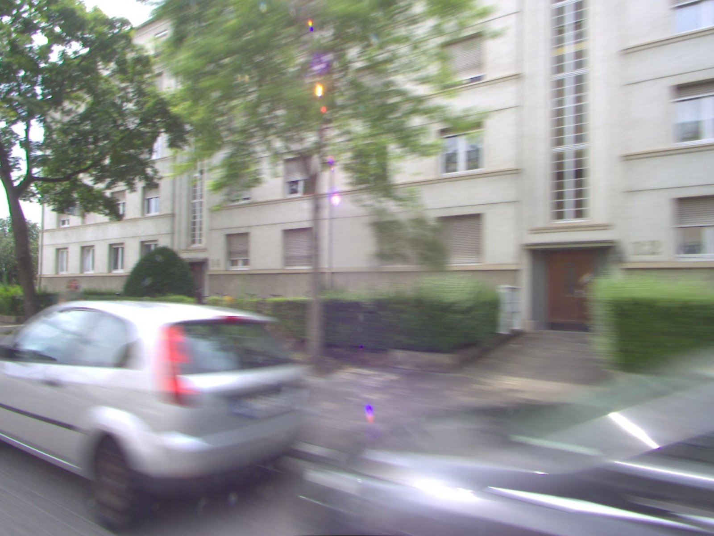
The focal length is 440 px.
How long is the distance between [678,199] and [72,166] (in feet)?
65.2

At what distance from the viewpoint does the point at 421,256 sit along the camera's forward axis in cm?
1594

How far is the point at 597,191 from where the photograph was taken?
13.5 metres

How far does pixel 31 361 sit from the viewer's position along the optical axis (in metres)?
3.61

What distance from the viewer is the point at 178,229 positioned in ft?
75.8

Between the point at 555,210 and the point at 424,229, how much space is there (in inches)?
169

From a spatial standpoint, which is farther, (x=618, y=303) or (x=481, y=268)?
(x=481, y=268)

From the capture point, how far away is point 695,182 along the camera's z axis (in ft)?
39.5

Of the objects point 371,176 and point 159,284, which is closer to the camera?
point 371,176

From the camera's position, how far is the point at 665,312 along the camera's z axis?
6288 millimetres

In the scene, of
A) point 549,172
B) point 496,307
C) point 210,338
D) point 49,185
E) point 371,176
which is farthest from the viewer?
point 49,185

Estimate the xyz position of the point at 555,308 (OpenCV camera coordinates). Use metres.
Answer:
(6.35, 1.25, 14.14)

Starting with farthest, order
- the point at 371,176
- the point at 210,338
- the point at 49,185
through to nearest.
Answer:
the point at 49,185, the point at 371,176, the point at 210,338

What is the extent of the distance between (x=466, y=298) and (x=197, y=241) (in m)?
18.0

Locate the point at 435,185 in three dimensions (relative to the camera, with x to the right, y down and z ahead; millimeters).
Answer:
(2784, -2821, 15796)

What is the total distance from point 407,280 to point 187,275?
817 centimetres

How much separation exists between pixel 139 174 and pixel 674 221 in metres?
17.2

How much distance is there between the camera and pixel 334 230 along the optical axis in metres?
17.9

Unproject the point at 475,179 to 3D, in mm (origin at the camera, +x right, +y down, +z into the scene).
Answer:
(4016, -2891, 15069)

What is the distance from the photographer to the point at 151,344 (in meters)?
2.92

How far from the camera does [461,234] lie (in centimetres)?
1542

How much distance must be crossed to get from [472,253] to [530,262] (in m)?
1.90

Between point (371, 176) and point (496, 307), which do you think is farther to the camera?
point (496, 307)
